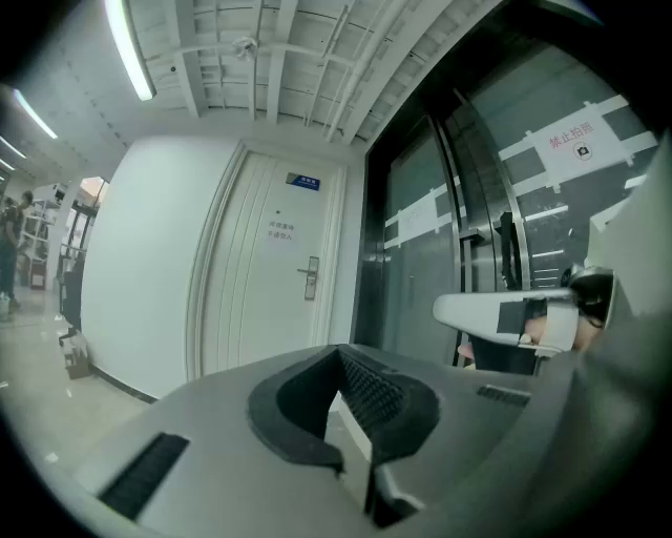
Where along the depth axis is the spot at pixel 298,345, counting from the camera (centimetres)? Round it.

Roughly 111cm

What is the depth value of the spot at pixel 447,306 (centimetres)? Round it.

Roughly 11cm

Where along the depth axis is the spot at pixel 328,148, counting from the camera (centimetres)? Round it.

Roughly 135cm

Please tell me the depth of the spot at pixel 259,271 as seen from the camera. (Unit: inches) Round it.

Roughly 43in

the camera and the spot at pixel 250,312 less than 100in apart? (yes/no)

Yes

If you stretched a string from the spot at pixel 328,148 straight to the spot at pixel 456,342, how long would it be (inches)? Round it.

Roughly 70in

